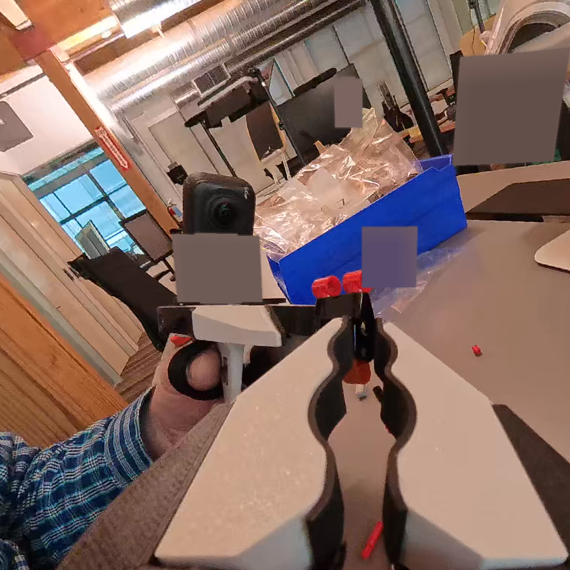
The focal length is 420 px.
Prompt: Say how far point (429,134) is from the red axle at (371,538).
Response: About 115.6 cm apart.

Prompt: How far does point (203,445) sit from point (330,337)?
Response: 4.7 cm

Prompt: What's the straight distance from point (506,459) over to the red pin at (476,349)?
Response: I get 28.0 cm.

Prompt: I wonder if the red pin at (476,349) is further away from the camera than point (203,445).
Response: yes

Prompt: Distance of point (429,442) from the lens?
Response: Somewhere near 7.6 cm.

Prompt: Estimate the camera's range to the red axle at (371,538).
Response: Close to 21.5 cm.

